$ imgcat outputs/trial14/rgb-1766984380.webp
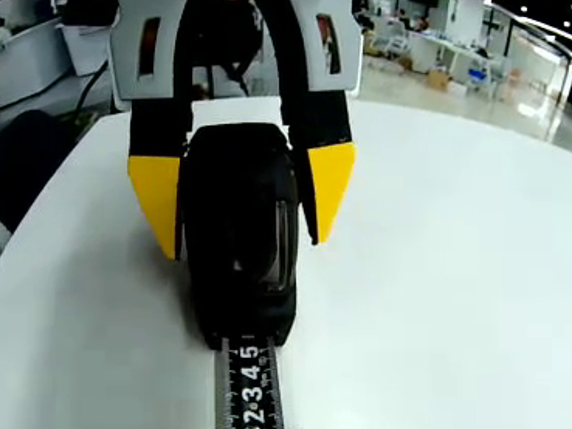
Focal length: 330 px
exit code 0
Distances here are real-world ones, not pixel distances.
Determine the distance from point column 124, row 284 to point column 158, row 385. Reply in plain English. The vector from point column 124, row 284 to point column 158, row 385 has a length of 2.8 inches.
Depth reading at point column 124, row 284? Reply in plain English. Point column 124, row 284 lies at roughly 6.9 inches from the camera.
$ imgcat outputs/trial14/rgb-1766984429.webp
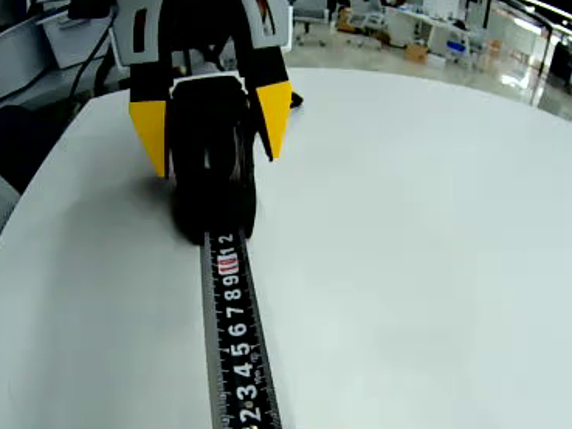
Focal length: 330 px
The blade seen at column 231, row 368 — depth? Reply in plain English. The estimated depth of the blade seen at column 231, row 368 from the camera is 4.9 inches.
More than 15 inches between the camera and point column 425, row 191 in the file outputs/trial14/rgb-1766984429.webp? No.
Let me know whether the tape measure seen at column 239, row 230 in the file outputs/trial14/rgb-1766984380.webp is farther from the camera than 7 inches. No.
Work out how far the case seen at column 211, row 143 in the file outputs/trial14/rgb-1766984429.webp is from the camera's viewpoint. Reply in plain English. From the lens, the case seen at column 211, row 143 in the file outputs/trial14/rgb-1766984429.webp is about 6.9 inches away.
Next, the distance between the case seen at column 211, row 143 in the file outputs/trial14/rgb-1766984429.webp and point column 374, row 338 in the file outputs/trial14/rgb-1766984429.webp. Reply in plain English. Point column 374, row 338 in the file outputs/trial14/rgb-1766984429.webp lies at a distance from the case seen at column 211, row 143 in the file outputs/trial14/rgb-1766984429.webp of about 5.2 inches.
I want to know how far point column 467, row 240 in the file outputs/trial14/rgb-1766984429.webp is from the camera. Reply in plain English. The camera is separated from point column 467, row 240 in the file outputs/trial14/rgb-1766984429.webp by 8.2 inches.
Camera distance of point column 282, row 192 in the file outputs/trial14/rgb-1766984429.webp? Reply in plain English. The distance from the camera to point column 282, row 192 in the file outputs/trial14/rgb-1766984429.webp comes out to 9.1 inches.
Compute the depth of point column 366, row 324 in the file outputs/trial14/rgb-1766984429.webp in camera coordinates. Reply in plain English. Point column 366, row 324 in the file outputs/trial14/rgb-1766984429.webp appears at a camera distance of 6.1 inches.
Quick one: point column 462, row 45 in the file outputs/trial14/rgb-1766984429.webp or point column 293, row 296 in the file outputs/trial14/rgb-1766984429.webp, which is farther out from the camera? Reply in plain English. Looking at point column 293, row 296 in the file outputs/trial14/rgb-1766984429.webp and point column 462, row 45 in the file outputs/trial14/rgb-1766984429.webp, the one further back is point column 462, row 45 in the file outputs/trial14/rgb-1766984429.webp.
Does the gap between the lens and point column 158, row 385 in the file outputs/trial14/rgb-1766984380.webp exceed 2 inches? Yes.
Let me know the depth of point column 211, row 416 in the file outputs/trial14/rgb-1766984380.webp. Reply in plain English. The scene depth at point column 211, row 416 in the file outputs/trial14/rgb-1766984380.webp is 4.7 inches.
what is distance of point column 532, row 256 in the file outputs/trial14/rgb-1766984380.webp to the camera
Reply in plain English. The camera sees point column 532, row 256 in the file outputs/trial14/rgb-1766984380.webp at a depth of 8.6 inches.
